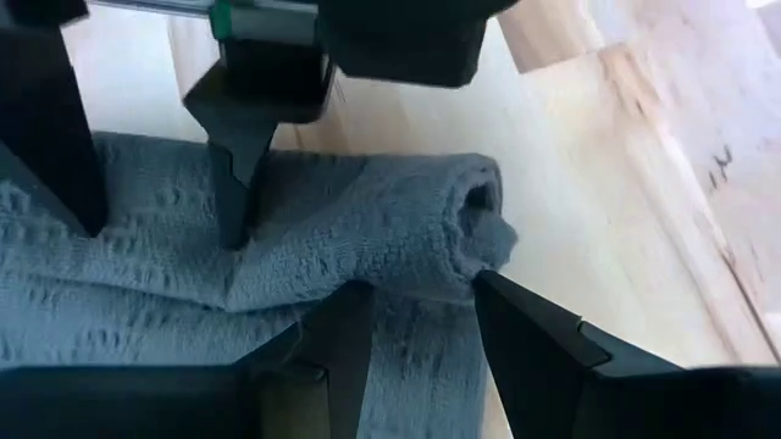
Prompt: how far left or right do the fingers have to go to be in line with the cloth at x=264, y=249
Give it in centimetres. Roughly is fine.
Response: 5 centimetres to the left.

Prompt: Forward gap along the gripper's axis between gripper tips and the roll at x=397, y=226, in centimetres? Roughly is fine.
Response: Approx. 1 centimetre.

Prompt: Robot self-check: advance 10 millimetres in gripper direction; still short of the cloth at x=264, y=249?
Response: Yes.

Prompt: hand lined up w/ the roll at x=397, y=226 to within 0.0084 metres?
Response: No.

